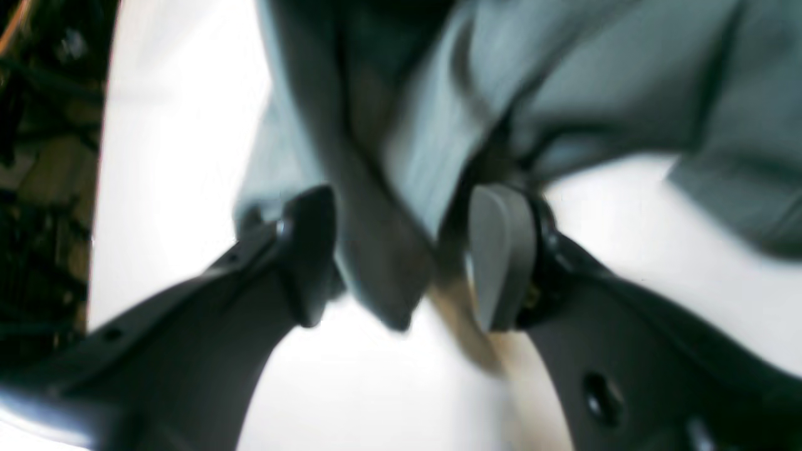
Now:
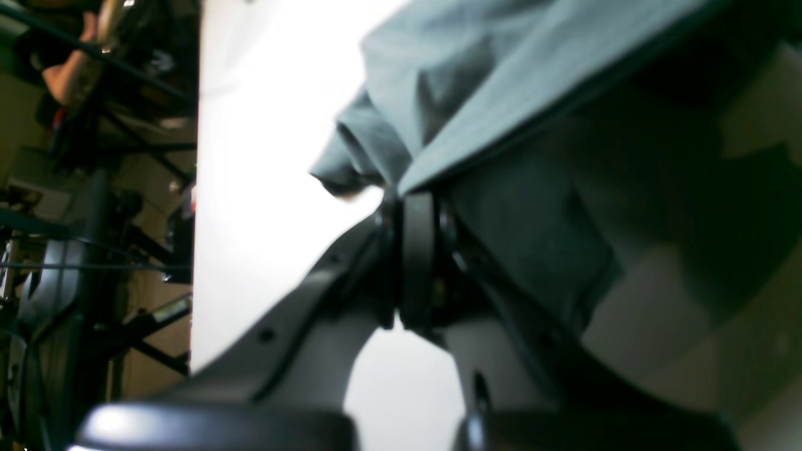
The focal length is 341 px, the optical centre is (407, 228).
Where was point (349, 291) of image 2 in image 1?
on the gripper
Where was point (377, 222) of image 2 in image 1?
on the gripper
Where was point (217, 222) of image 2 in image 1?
[117, 293]
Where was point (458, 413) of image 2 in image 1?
out of view
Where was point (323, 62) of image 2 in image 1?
[255, 103]
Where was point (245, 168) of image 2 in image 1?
[152, 227]
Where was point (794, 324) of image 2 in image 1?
out of view
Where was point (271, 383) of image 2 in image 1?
on the gripper
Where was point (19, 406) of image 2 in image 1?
out of view
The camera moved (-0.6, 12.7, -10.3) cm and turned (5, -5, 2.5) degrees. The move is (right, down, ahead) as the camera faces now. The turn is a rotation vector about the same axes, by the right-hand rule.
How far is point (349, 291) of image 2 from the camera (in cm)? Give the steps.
Same point in image 1: it moves with the camera, so can't triangulate
Estimated depth ~ 8.1 cm
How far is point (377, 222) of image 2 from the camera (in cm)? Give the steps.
Same point in image 1: it moves with the camera, so can't triangulate
Estimated depth ~ 10.0 cm
